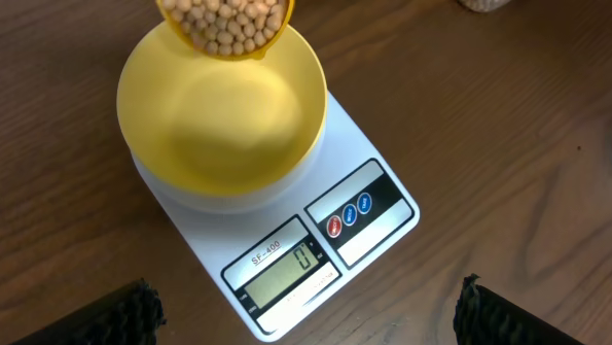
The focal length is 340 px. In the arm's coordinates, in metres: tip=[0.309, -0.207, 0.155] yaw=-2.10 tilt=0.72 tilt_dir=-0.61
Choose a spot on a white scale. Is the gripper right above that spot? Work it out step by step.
White scale: pixel (282, 252)
Where the gripper would land: (293, 287)
Offset right in the image: about -0.009 m
Offset up in the image: about 0.023 m
Image right, in the arm's axes = (cos(yaw), sin(yaw)) = (cos(-2.10), sin(-2.10)) = (-0.505, -0.863)
Image up, in the arm's axes = (-sin(yaw), cos(yaw)) = (0.863, -0.505)
Move = offset right * image right + offset up * image up = -0.009 * (-0.505, -0.863) + 0.023 * (0.863, -0.505) = (0.024, -0.004) m
Target = tip + move = (0.309, -0.207) + (0.024, -0.004) = (0.333, -0.211) m
Length of the move = sqrt(0.024^2 + (-0.004)^2) = 0.024 m
Lined up (within 0.02 m)? 0.024 >= 0.02, so no
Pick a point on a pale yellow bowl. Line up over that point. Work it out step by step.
Pale yellow bowl: pixel (222, 118)
Where the gripper would land: (293, 287)
Offset right in the image: about -0.053 m
Offset up in the image: about 0.113 m
Image right, in the arm's axes = (cos(yaw), sin(yaw)) = (cos(-2.10), sin(-2.10)) = (-0.505, -0.863)
Image up, in the arm's axes = (-sin(yaw), cos(yaw)) = (0.863, -0.505)
Move = offset right * image right + offset up * image up = -0.053 * (-0.505, -0.863) + 0.113 * (0.863, -0.505) = (0.124, -0.011) m
Target = tip + move = (0.309, -0.207) + (0.124, -0.011) = (0.433, -0.218) m
Length of the move = sqrt(0.124^2 + (-0.011)^2) = 0.124 m
Lined up before the move (within 0.02 m)? 0.124 >= 0.02, so no
